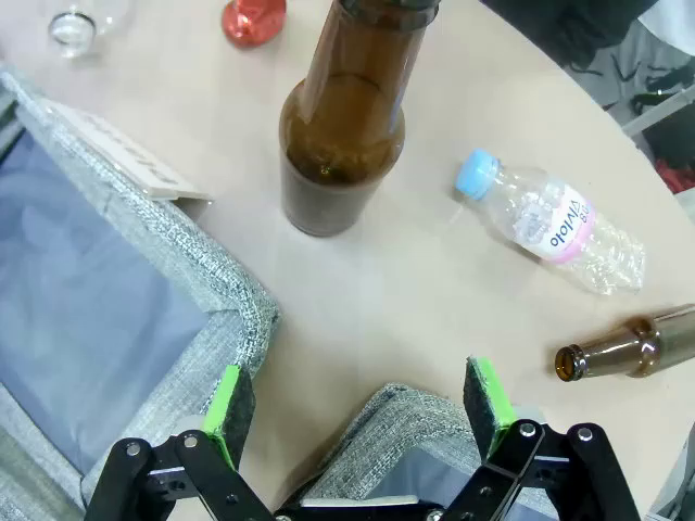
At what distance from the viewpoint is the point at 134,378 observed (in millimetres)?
227

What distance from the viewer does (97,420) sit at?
219mm

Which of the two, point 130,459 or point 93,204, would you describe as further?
point 93,204

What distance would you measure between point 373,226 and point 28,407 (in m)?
0.290

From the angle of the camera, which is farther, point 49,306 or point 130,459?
point 49,306

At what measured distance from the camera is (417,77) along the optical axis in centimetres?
28.9

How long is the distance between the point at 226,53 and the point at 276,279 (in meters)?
0.183

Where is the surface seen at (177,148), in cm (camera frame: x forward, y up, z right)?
(25.6, 8.5, -12.2)

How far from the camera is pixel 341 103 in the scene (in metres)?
0.127

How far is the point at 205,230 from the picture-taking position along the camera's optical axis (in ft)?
0.826

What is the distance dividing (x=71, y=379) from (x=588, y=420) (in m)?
0.402

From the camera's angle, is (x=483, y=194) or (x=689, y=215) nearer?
(x=483, y=194)

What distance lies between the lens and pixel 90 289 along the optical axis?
231 mm

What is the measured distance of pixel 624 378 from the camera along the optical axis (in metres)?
0.285

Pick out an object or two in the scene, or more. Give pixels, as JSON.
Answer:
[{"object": "small crinkled clear bottle", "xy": [548, 223]}]

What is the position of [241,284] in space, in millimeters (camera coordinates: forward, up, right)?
(160, -7, -44)

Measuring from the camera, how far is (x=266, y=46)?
0.275m
